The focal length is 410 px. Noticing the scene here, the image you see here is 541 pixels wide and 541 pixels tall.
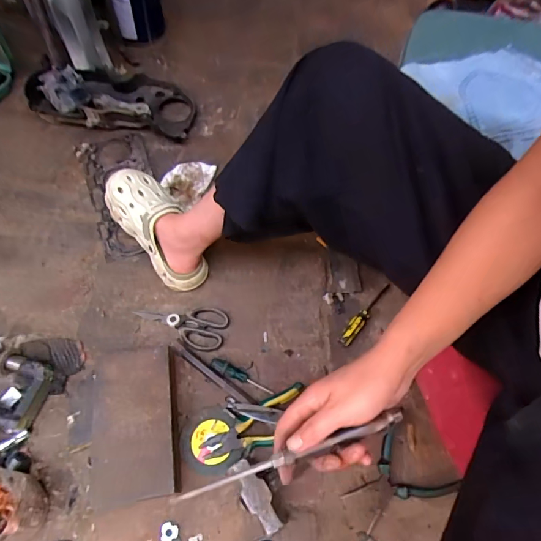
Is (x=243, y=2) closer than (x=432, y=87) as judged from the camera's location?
No

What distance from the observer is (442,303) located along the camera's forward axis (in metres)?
0.358

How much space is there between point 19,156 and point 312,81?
76.2 centimetres

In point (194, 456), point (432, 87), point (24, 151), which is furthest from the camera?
point (24, 151)

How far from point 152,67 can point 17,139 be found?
0.384 meters

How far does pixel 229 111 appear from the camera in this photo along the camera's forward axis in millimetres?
980

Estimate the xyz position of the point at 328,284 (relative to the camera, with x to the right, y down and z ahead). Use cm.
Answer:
(11.4, 2.7, 80.1)

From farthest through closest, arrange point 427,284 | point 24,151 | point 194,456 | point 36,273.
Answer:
point 24,151
point 36,273
point 194,456
point 427,284

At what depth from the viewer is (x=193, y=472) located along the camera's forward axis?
0.623 meters

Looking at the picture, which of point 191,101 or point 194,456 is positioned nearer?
point 194,456

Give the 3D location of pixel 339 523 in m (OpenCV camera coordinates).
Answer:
(0.106, 0.387, 0.621)

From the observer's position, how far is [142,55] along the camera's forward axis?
1096mm

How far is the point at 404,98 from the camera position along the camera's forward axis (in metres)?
0.466

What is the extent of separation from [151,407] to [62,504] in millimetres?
192

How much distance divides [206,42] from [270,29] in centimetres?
20.4

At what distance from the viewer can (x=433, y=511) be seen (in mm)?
620

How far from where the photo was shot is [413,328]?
35.6 centimetres

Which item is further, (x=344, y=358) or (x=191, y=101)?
(x=191, y=101)

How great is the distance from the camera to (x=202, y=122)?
97.8cm

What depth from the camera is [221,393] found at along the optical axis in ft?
2.268

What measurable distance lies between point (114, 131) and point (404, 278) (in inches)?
30.30

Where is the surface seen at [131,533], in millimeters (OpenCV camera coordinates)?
(-205, 388, 600)

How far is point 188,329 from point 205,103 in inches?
23.45
